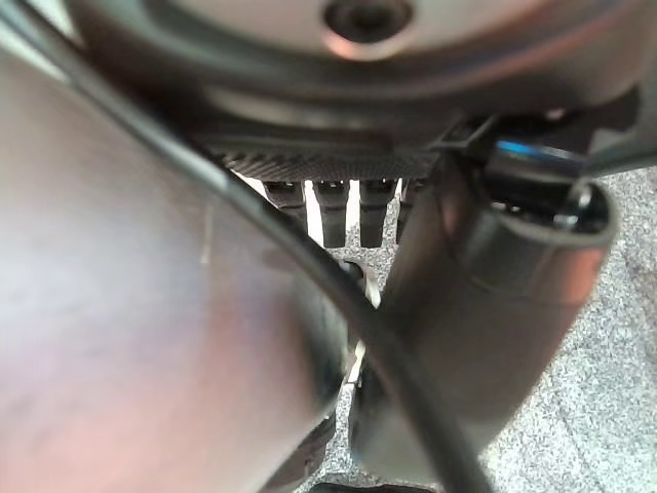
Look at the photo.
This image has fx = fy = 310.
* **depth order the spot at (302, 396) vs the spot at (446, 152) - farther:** the spot at (302, 396)
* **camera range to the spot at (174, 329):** 0.067 metres
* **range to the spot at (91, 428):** 0.057 metres
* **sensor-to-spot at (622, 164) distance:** 0.062 metres
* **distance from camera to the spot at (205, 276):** 0.071 metres
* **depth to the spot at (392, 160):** 0.072 metres
